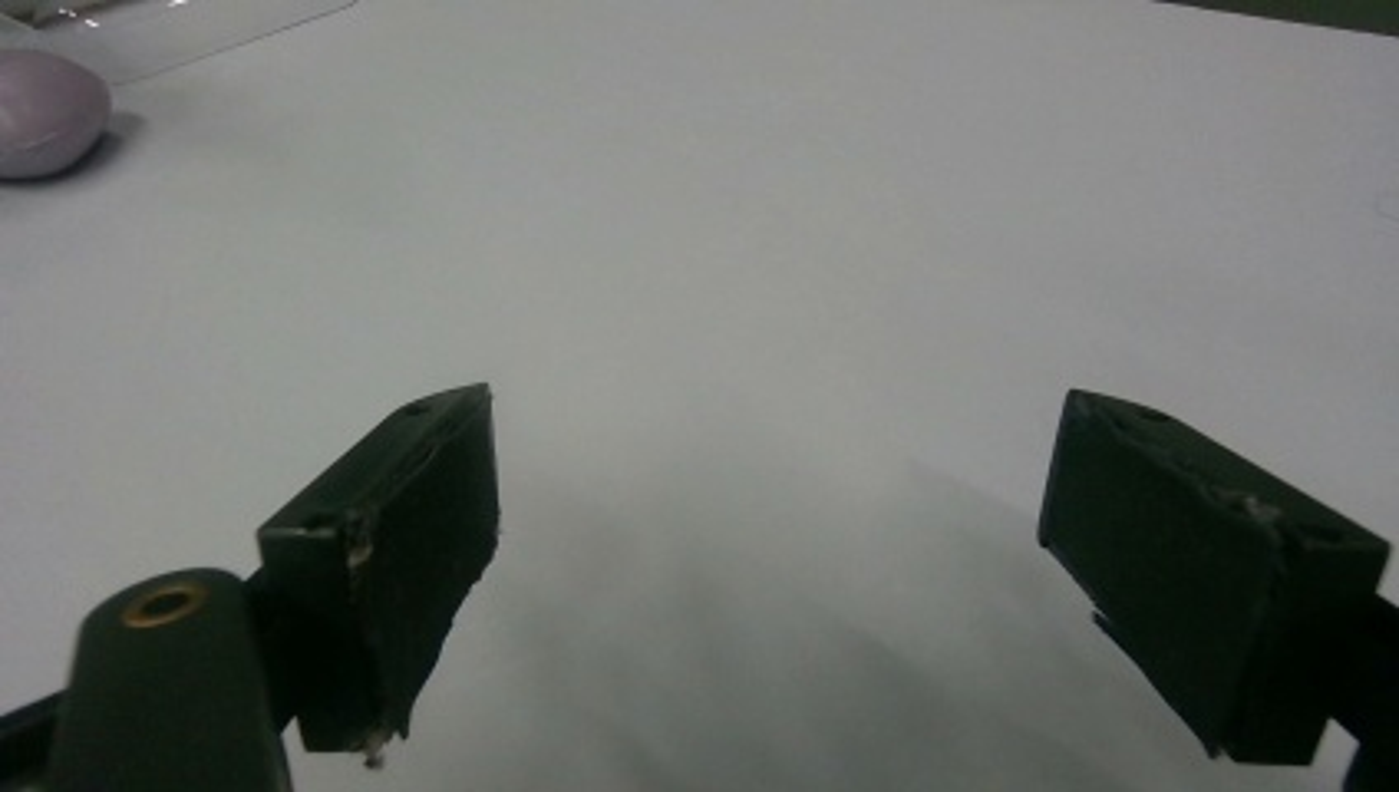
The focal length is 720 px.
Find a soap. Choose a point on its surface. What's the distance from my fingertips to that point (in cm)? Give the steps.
Where the fingertips would meet: pixel (755, 437), depth ≈ 11.2 cm
Soap: pixel (44, 113), depth ≈ 21.7 cm
Ahead = object depth − fingertip depth = 21.7 − 11.2 = 10.5 cm
Right of the fingertips ≈ -20.7 cm
Down from the fingertips ≈ -9.2 cm
Distance = √(ahead² + right² + down²) = √(10.5² + (-20.7)² + (-9.2)²) = 25.0 cm
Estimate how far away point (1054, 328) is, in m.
0.184
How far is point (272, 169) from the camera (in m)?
0.234
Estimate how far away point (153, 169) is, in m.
0.235
